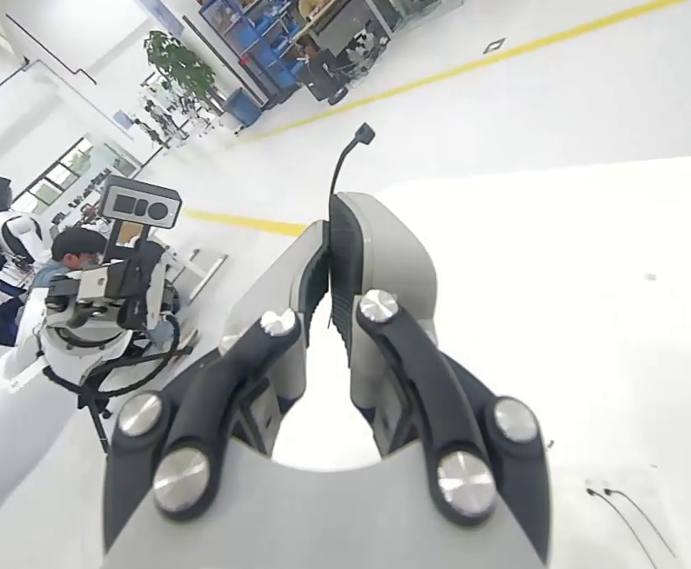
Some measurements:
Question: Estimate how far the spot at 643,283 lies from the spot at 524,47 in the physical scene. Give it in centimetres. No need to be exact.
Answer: 233 centimetres

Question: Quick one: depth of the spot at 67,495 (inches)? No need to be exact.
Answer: 93 inches

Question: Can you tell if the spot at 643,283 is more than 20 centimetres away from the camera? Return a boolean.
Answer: True

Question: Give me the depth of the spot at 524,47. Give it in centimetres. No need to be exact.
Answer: 208 centimetres

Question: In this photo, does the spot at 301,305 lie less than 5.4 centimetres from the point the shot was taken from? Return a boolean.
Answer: False

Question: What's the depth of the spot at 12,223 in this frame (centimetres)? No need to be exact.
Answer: 219 centimetres

